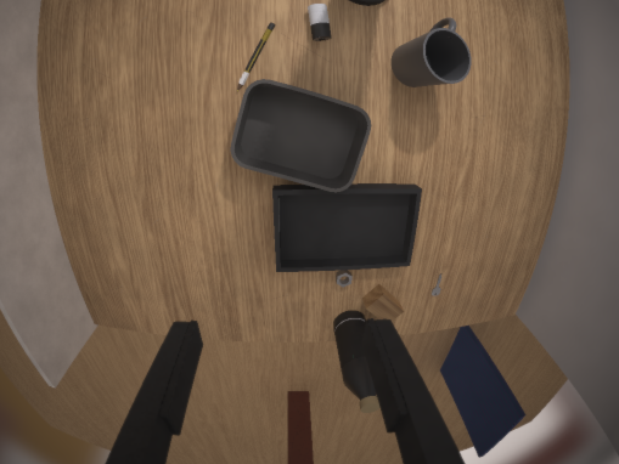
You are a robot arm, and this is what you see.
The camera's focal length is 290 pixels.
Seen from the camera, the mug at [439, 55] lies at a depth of 0.315 m.
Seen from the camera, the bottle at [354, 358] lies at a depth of 0.419 m.
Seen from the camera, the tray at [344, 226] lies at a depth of 0.448 m.
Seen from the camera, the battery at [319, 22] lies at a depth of 0.301 m.
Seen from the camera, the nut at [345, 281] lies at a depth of 0.488 m.
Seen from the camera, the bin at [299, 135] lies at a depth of 0.385 m.
